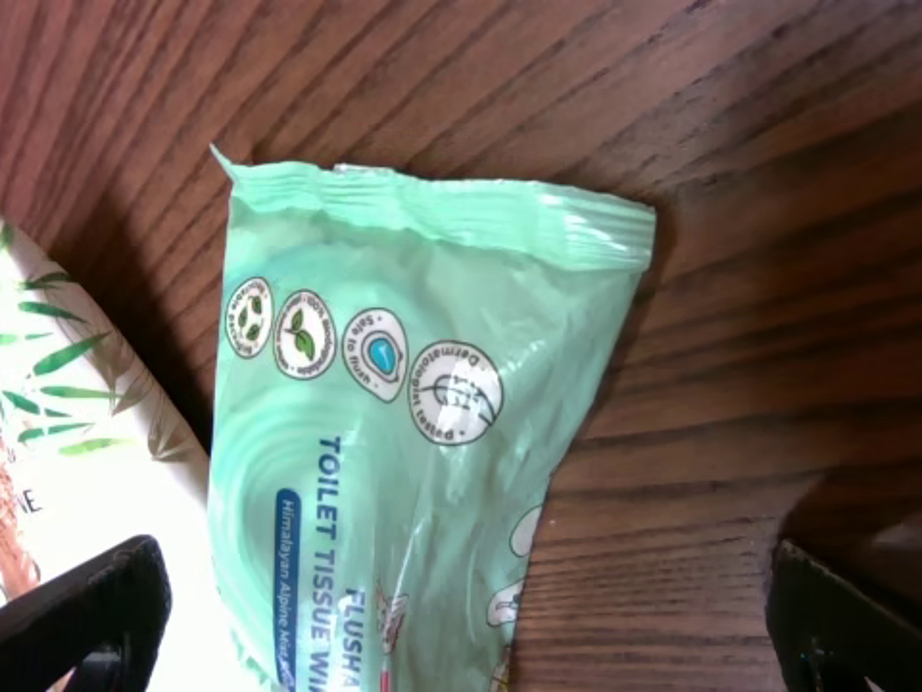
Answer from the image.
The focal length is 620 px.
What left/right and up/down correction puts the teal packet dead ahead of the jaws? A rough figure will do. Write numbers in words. Six millimetres left and forty millimetres up
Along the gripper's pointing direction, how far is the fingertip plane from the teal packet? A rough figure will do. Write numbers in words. Thirteen millimetres
